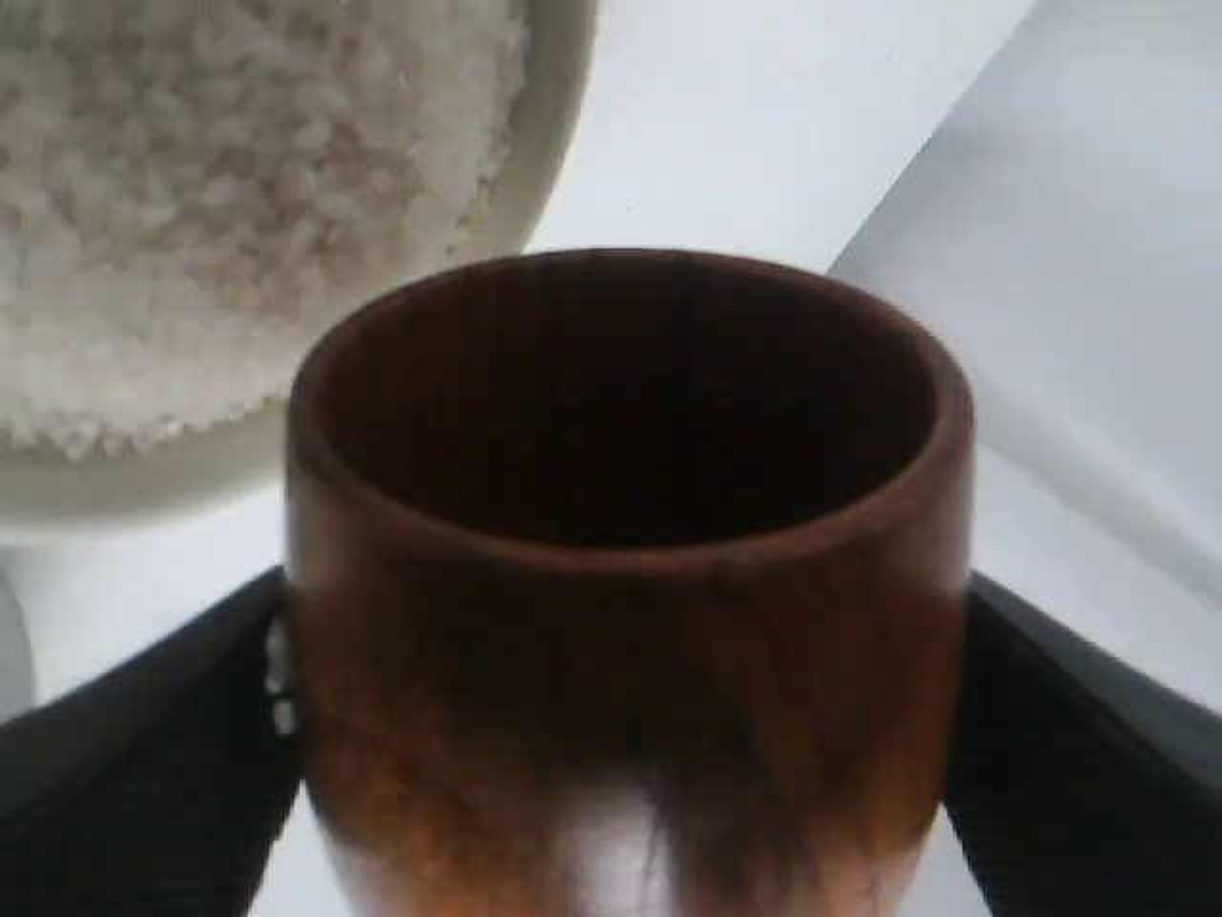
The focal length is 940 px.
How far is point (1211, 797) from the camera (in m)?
0.069
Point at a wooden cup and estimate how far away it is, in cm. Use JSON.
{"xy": [631, 572], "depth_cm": 6.8}
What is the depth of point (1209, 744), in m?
0.075
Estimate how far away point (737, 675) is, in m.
0.072
